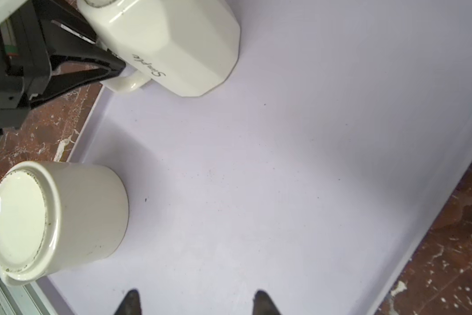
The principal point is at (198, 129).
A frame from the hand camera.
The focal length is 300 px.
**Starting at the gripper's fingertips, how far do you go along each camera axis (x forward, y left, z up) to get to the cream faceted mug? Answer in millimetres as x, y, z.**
(83, 21, 115)

